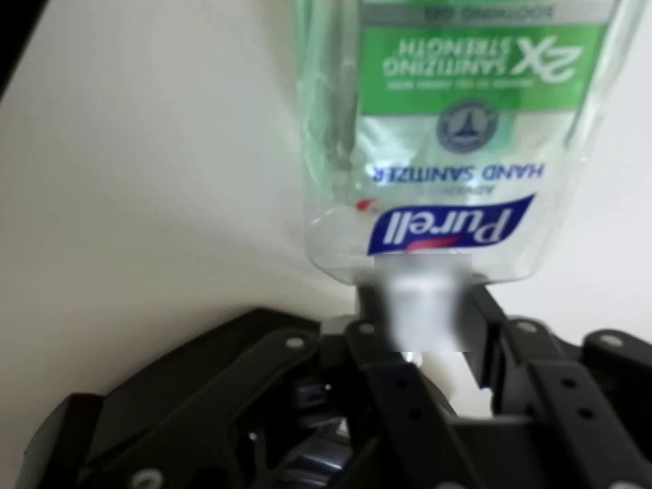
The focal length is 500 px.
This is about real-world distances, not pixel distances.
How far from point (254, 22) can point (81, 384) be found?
21.4 centimetres

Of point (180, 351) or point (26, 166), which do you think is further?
point (180, 351)

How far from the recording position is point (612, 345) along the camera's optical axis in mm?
117

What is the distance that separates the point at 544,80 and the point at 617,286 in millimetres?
152

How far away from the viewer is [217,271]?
0.686ft

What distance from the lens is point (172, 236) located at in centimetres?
19.6

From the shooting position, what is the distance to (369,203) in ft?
0.412

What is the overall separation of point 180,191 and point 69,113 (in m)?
0.042

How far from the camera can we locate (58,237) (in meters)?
0.195

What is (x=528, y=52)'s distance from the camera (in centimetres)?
10.1

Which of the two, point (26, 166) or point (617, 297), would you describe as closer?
point (26, 166)

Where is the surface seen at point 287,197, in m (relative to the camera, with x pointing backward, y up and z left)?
(-0.183, 0.017, 0.014)

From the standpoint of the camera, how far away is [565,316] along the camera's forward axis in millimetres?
234

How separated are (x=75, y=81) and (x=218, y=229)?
0.227 feet

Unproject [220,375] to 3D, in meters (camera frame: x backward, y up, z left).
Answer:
(-0.109, -0.029, 0.023)

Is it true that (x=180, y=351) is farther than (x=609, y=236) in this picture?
Yes

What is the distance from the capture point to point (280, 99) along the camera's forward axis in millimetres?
157

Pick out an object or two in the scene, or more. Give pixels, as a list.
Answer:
- bottle (435, 136)
